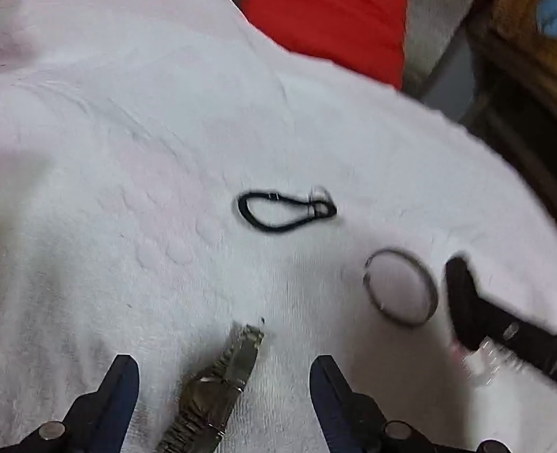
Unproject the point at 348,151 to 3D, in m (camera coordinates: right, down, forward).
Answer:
(0.071, -0.076, 0.346)

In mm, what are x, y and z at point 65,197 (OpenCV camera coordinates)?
(-128, -21, 186)

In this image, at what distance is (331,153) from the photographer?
1.073 feet

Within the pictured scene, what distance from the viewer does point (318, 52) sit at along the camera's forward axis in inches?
26.05

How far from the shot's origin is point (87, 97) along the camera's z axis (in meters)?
0.267

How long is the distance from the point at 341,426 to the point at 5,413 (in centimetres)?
13.4

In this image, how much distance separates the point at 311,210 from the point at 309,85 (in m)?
0.262

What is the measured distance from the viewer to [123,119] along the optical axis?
0.257 m

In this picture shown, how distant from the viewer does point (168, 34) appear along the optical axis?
39.1cm

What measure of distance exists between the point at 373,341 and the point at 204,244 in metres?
0.117

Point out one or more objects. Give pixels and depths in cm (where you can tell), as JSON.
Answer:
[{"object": "dark metal bangle", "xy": [399, 293]}, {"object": "white bedspread", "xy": [119, 176], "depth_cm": 21.2}, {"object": "silver metal watch", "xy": [204, 412], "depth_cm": 12.7}]

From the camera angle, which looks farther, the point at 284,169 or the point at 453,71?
the point at 453,71

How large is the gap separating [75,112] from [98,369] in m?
0.212

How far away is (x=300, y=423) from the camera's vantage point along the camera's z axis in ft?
0.496

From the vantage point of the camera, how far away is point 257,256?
212mm

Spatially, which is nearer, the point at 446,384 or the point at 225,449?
the point at 225,449

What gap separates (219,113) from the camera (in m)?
0.314

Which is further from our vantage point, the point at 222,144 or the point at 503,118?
the point at 503,118
